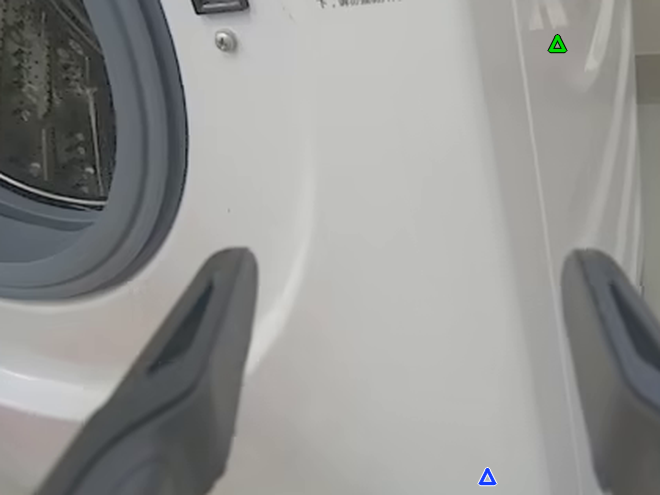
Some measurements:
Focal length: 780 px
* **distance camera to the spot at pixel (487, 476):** 33.3 centimetres.
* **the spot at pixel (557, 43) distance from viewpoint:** 30.2 centimetres.
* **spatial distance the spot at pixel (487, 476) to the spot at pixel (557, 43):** 18.3 centimetres.
